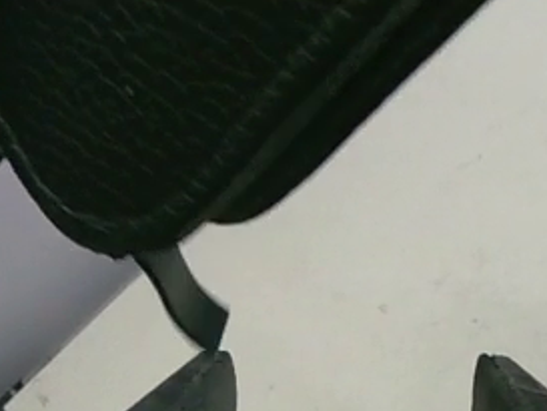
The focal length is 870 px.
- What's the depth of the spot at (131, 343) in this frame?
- 0.71 metres.
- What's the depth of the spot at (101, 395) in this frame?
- 0.68 metres.
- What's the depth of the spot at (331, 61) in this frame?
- 0.08 metres.
